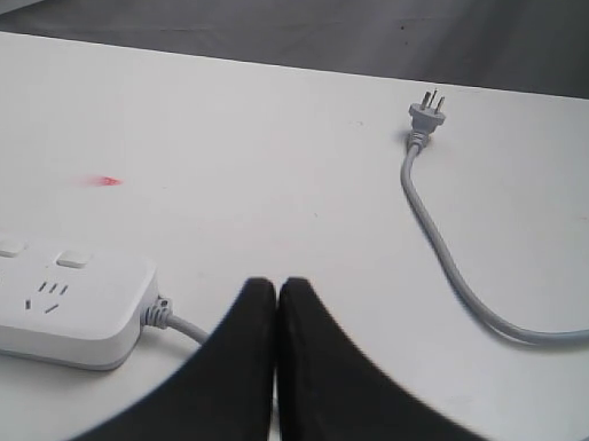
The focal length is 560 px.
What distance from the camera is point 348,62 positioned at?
1.215 meters

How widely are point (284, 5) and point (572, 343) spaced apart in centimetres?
95.7

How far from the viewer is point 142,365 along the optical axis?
1.031 ft

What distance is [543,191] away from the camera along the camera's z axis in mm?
494

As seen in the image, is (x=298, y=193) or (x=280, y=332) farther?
(x=298, y=193)

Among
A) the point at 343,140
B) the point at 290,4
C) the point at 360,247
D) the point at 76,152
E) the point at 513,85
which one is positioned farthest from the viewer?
the point at 513,85

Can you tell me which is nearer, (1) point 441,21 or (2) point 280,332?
(2) point 280,332

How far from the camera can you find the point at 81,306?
0.300 m

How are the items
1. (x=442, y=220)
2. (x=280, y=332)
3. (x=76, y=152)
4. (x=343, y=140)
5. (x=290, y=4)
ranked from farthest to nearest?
(x=290, y=4), (x=343, y=140), (x=76, y=152), (x=442, y=220), (x=280, y=332)

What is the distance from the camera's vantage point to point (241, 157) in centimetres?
49.8

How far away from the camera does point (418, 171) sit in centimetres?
50.4

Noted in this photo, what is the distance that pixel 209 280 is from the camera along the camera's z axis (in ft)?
1.223

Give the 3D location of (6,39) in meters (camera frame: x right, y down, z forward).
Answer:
(-0.354, -0.222, 0.674)

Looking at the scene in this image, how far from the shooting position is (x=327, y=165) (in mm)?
499

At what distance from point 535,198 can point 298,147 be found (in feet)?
0.676

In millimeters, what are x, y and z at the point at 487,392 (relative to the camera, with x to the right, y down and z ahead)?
(106, 94, 324)

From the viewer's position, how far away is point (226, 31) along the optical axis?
1.179 m

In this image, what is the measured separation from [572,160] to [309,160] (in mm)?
247

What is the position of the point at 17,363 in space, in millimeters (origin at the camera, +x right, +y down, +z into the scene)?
(-150, 78, 308)

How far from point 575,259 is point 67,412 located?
13.87 inches

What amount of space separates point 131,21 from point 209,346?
1220 millimetres

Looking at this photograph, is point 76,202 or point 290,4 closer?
point 76,202

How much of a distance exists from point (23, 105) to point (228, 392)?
1.804 feet
